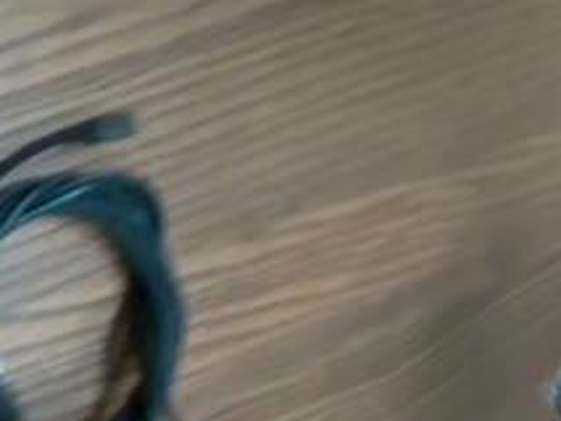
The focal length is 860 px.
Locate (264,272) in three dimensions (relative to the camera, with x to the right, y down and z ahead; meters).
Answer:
(-0.009, 0.029, 0.425)

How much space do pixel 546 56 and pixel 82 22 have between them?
36.1 centimetres

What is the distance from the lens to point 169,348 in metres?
0.360

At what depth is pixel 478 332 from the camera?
0.521 meters

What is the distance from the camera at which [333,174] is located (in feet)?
1.523

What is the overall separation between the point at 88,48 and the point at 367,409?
23.0cm

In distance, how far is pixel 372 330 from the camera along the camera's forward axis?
0.466 m

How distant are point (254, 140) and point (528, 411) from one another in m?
0.242

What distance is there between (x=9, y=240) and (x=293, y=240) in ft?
0.501

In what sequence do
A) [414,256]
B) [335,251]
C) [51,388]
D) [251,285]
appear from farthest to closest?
1. [414,256]
2. [335,251]
3. [251,285]
4. [51,388]

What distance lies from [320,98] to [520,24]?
20.5 cm

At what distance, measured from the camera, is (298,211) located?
1.460 feet

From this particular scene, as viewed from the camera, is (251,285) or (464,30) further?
(464,30)

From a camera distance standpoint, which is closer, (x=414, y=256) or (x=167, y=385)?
(x=167, y=385)

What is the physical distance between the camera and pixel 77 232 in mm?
361

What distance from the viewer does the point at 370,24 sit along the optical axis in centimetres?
50.1

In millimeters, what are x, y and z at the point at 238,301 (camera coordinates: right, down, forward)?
(-21, 42, 412)

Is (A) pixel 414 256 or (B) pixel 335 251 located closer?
(B) pixel 335 251

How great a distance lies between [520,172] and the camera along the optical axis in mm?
572

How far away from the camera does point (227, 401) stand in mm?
401

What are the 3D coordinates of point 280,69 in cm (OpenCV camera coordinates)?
(-0.1, -7.4, 45.1)

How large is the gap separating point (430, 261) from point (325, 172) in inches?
3.45

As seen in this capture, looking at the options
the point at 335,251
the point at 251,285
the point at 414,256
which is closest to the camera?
the point at 251,285
